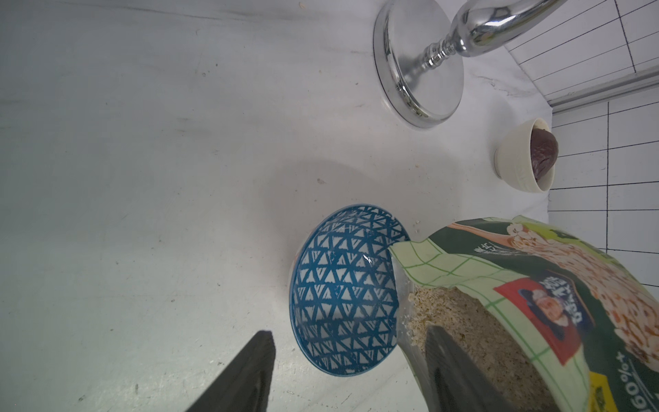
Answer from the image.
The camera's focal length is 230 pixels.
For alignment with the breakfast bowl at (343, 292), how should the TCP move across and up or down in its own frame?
Right: 0.5 cm, then down: 7.7 cm.
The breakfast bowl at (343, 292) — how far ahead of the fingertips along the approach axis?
Around 9.6 cm.
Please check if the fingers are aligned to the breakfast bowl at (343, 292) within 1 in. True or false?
False.
